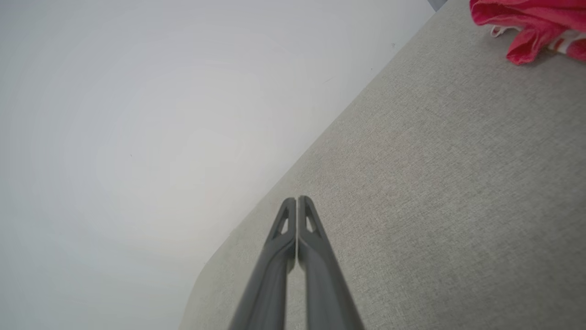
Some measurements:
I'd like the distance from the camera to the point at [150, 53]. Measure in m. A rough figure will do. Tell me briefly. Measured from the camera, the point at [150, 53] is 0.45 metres away.
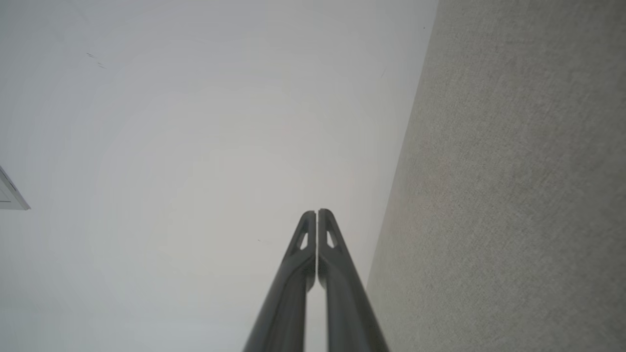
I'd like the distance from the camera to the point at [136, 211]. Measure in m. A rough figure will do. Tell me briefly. Measured from the camera, the point at [136, 211] is 0.59 metres away.
